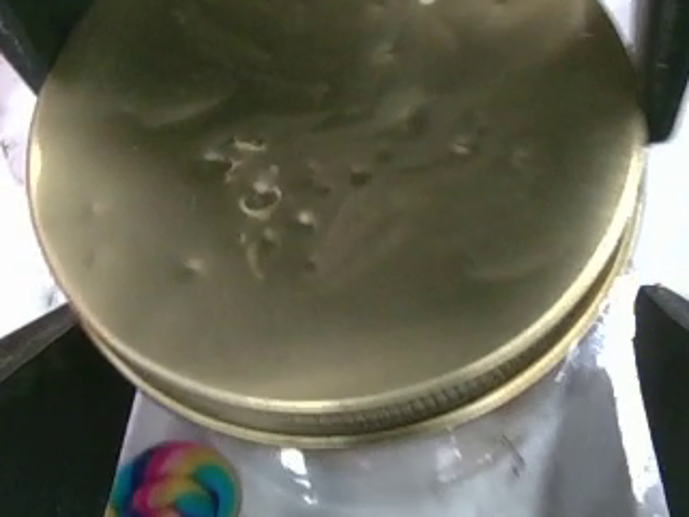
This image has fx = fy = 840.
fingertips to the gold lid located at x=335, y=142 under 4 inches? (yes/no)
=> Yes.
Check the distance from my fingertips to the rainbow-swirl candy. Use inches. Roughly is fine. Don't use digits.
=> Two inches.
